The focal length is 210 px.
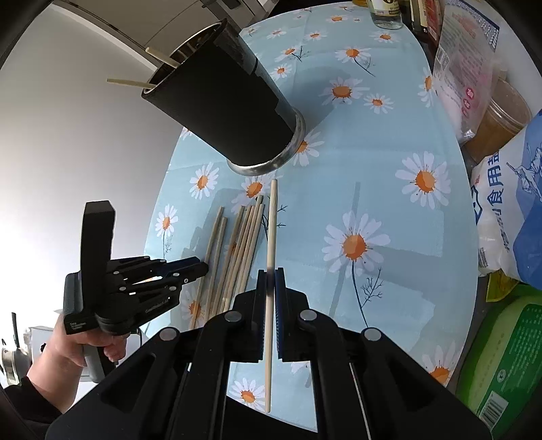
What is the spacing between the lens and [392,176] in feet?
0.570

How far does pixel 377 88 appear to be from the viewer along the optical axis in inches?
7.84

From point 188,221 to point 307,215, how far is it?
18.1 centimetres

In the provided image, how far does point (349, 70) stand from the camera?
226mm

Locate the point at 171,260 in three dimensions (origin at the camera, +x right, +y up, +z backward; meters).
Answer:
(-0.150, -0.056, -0.294)

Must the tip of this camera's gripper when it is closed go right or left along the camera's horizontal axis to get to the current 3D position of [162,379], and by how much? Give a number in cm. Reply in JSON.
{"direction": "left", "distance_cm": 3.4}

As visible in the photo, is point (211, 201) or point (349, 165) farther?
point (211, 201)

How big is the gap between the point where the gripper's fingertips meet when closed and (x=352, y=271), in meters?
0.087

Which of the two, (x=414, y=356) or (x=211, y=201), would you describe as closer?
(x=414, y=356)

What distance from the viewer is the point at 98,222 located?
0.380 ft

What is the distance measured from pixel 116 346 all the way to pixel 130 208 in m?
1.295

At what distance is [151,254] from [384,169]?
0.372 meters

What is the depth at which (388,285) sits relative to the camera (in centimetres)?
15.4

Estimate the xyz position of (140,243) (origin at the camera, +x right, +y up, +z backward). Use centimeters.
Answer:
(-89.4, -13.0, -124.9)

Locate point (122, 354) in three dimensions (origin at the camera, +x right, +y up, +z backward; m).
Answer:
(-0.166, -0.147, -0.156)

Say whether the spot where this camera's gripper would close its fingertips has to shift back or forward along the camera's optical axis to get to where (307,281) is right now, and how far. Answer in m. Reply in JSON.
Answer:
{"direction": "forward", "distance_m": 0.062}

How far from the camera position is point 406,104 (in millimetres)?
177

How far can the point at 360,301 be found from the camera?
6.40 inches

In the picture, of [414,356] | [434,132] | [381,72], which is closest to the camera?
[414,356]

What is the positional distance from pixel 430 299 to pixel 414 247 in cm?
5.0

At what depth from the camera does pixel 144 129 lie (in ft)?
3.855

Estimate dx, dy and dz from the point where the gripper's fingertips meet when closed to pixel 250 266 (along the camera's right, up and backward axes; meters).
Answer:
(-0.021, -0.009, -0.096)

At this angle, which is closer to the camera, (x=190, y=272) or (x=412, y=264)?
(x=412, y=264)

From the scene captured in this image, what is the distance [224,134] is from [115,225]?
1312mm

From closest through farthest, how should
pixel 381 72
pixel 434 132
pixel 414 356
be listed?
1. pixel 414 356
2. pixel 434 132
3. pixel 381 72

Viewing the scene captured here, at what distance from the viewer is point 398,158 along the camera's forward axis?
174mm

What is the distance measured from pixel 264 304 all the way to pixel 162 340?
0.157ft
